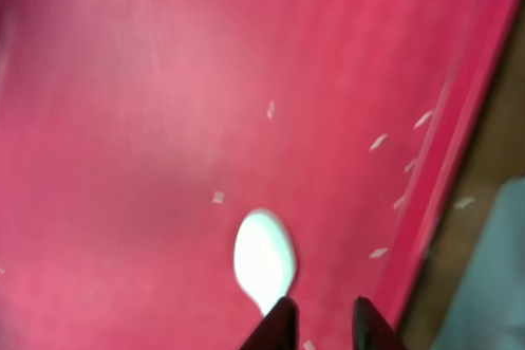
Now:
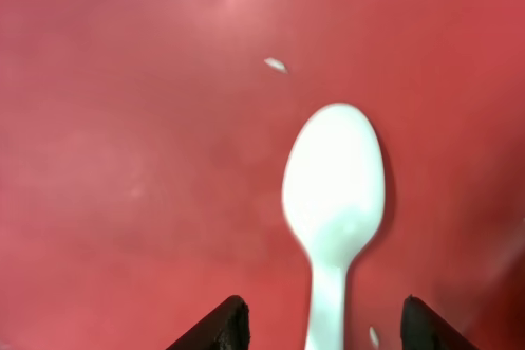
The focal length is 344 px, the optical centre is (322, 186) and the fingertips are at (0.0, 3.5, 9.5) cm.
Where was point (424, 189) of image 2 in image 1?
[314, 248]
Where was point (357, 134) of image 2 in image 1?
[273, 224]
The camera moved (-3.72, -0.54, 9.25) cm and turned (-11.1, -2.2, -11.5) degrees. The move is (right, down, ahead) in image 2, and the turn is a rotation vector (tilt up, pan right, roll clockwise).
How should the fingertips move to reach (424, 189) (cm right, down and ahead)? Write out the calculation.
Match in image 1: (314, 248)
Lens distortion: small
With the camera's turn undone = (314, 248) rotated by (11.1, 2.2, 11.5) degrees = (322, 180)
Shift in x = 322 - 424 = -102 px
Pixels from centre = 322 - 322 = 0 px
Depth = (focal length · move right - pixels from centre · move ahead) / shift = (344 · (-3.72) - 0 · 9.25) / (-102) = (-1279.68 - 0) / (-102) = -1279.68 / (-102) = 12.5 cm
Right of the camera = (x - centre x) · depth / focal length = (424 - 322) · 12.5 / 344 = 3.7 cm
Down from the camera = (y - centre y) · depth / focal length = (189 - 186) · 12.5 / 344 = 0.1 cm
From the fingertips = (right, down, depth) - fingertips = (3.7, 0.1, 12.5) - (0.0, 3.5, 9.5) = (3.7, -3.4, 3.0) cm
Between the fingers? no
